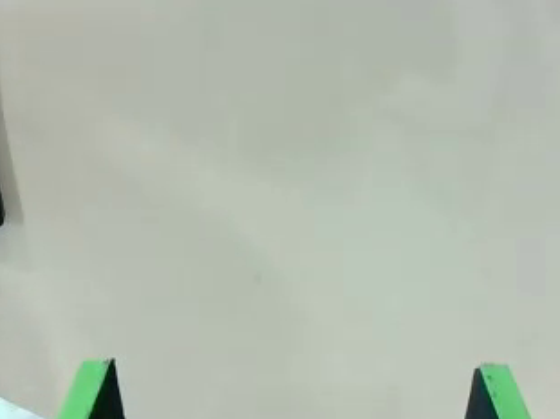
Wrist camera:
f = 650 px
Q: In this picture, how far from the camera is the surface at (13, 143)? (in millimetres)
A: 449 millimetres
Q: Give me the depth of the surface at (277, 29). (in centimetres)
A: 31.2 centimetres
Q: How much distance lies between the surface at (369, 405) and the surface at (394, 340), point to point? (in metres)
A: 0.048 metres
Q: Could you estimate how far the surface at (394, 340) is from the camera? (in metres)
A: 0.331 metres
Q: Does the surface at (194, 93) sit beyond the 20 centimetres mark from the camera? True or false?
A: true
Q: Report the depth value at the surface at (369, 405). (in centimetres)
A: 35.2 centimetres
